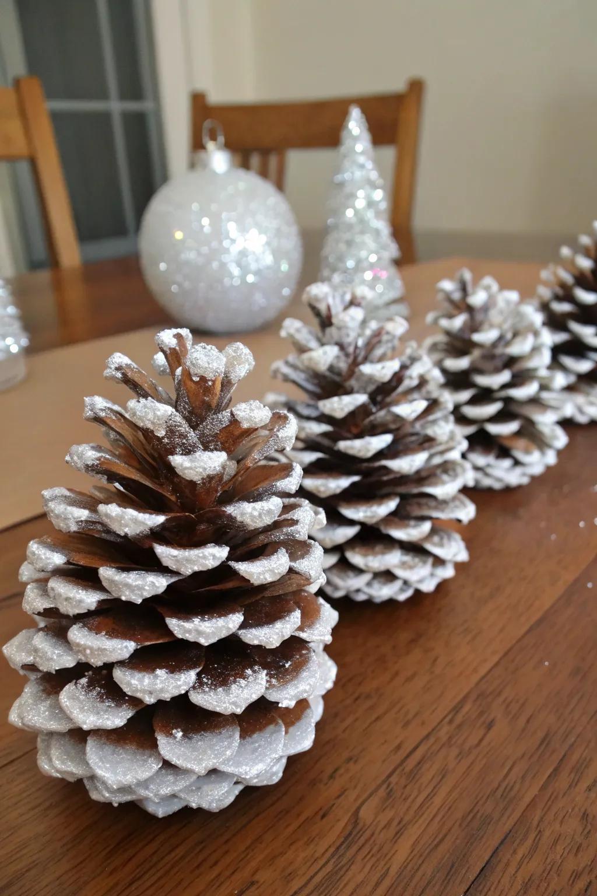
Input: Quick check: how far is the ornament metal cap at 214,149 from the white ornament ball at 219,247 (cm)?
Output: 5.9 cm
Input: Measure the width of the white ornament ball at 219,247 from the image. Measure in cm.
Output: 7.8 cm
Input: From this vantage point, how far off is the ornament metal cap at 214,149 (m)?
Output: 0.453 m
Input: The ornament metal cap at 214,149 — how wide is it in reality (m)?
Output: 0.016 m
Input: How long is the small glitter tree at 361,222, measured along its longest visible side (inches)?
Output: 4.5 in
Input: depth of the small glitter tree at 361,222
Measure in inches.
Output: 20.1 in
